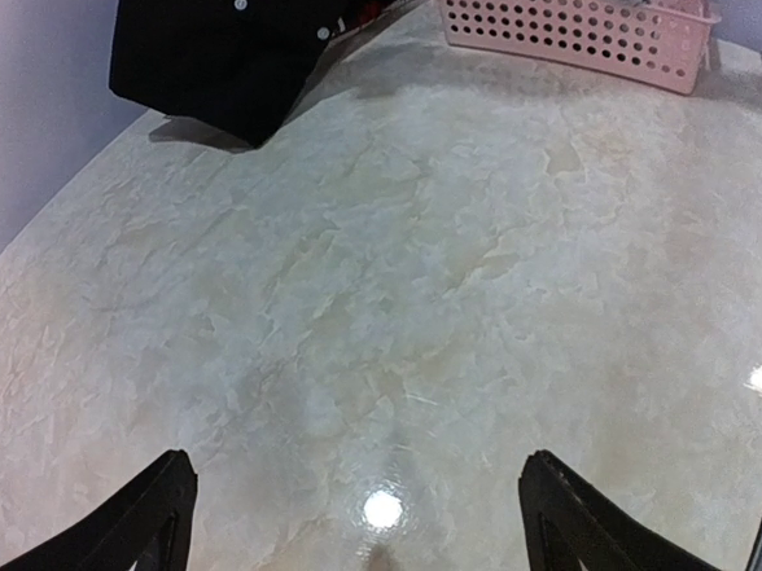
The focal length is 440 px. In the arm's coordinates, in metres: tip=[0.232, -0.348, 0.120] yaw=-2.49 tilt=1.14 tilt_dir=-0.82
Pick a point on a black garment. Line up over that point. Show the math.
Black garment: pixel (217, 62)
Where the gripper would land: (409, 522)
Gap right in the picture ≈ -0.145 m
Gap up in the picture ≈ 0.359 m
Picture right, in the arm's axes = (cos(yaw), sin(yaw)) = (cos(-2.49), sin(-2.49)) = (-0.795, -0.606)
Picture up, in the arm's axes = (-sin(yaw), cos(yaw)) = (0.606, -0.795)
Move = gap right × picture right + gap up × picture up = -0.145 × (-0.795, -0.606) + 0.359 × (0.606, -0.795) = (0.333, -0.198) m
New position = tip + move = (0.232, -0.348) + (0.333, -0.198) = (0.565, -0.546) m
Length of the move = √(0.333² + (-0.198)²) = 0.387 m
Lined up before moving (within 0.02 m)? 0.387 ≥ 0.02, so no
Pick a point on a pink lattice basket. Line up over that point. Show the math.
Pink lattice basket: pixel (653, 43)
Where the gripper would land: (409, 522)
Gap right in the picture ≈ 0.253 m
Gap up in the picture ≈ 0.317 m
Picture right, in the arm's axes = (cos(yaw), sin(yaw)) = (cos(-2.49), sin(-2.49)) = (-0.795, -0.606)
Picture up, in the arm's axes = (-sin(yaw), cos(yaw)) = (0.606, -0.795)
Move = gap right × picture right + gap up × picture up = 0.253 × (-0.795, -0.606) + 0.317 × (0.606, -0.795) = (-0.009, -0.405) m
New position = tip + move = (0.232, -0.348) + (-0.009, -0.405) = (0.223, -0.753) m
Length of the move = √((-0.009)² + (-0.405)²) = 0.405 m
Lined up before moving (within 0.02 m)? 0.405 ≥ 0.02, so no
